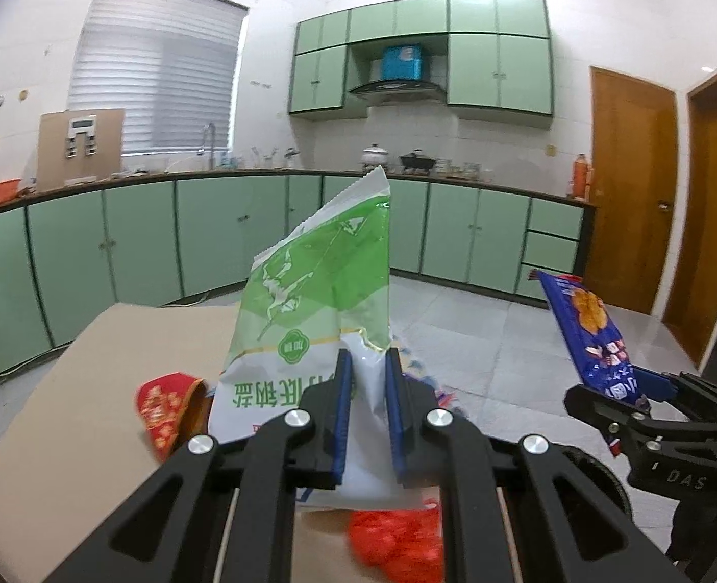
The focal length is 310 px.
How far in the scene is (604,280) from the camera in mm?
2094

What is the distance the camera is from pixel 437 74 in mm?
2295

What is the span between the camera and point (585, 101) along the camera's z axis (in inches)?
68.35

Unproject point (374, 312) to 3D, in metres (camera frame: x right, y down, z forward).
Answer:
(0.007, 0.009, 0.130)

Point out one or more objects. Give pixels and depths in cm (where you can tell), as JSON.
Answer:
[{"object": "table", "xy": [85, 408]}, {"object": "green bag", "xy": [315, 301], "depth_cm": 14.5}, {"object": "red wrapper", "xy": [165, 403], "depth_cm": 23.5}]

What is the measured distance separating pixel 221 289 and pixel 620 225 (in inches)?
123.84

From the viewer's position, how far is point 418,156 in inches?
89.59

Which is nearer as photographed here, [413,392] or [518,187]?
[413,392]

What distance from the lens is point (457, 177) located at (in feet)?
6.962

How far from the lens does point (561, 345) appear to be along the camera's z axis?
148.5 centimetres

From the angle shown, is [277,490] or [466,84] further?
[466,84]

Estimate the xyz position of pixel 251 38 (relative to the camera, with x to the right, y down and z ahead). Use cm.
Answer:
(-98.1, -223.4, 198.9)

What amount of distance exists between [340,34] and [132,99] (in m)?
1.894

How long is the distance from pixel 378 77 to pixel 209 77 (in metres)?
1.611

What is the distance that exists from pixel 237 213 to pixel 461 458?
2055 millimetres

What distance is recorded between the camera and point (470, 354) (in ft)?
4.656

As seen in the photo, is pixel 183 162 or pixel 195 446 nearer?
pixel 195 446

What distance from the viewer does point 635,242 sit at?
186.3 cm
